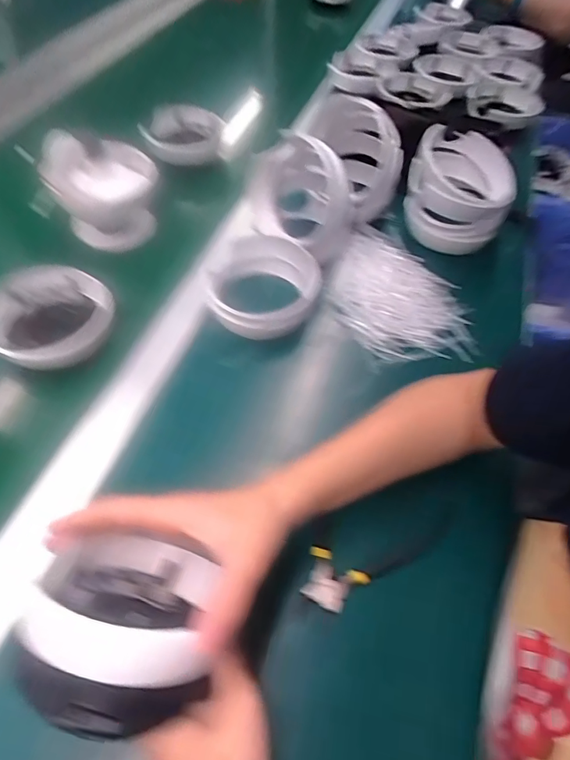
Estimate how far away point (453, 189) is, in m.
0.525
